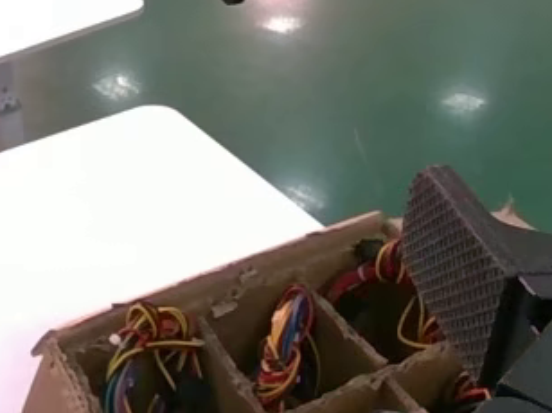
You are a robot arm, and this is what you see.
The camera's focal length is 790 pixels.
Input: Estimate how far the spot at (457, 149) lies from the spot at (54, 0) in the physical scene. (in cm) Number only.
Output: 126
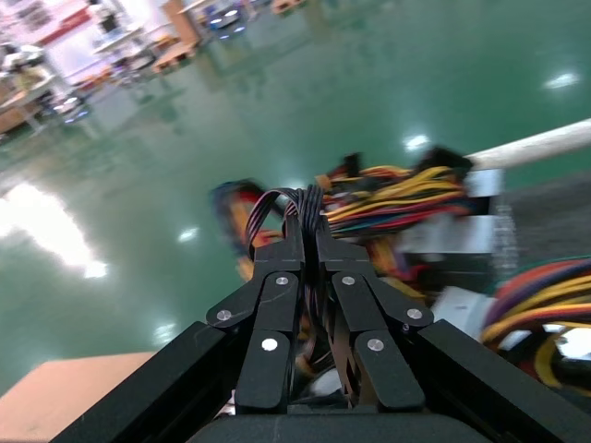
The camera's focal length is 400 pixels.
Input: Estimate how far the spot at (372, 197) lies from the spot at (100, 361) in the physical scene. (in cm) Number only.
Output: 45
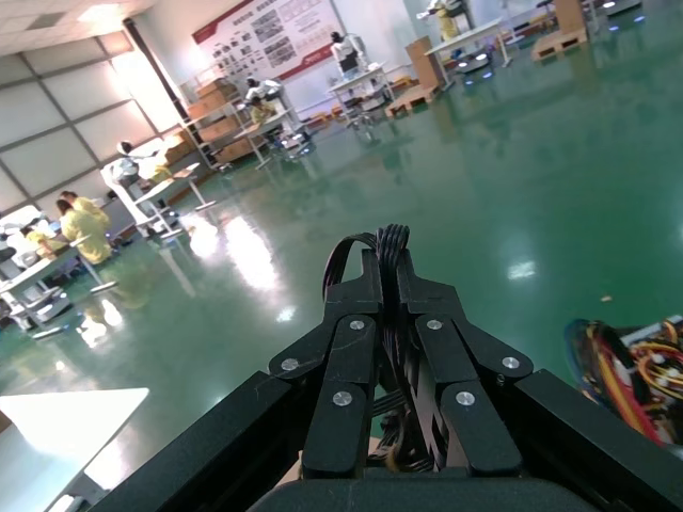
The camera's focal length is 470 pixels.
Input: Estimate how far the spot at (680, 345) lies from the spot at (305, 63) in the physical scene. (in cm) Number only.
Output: 882
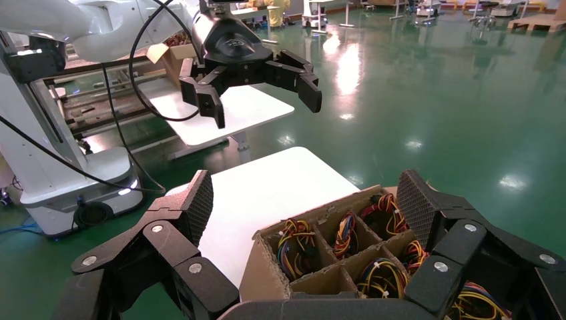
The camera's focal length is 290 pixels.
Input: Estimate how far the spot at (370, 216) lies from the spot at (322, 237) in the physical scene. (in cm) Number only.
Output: 12
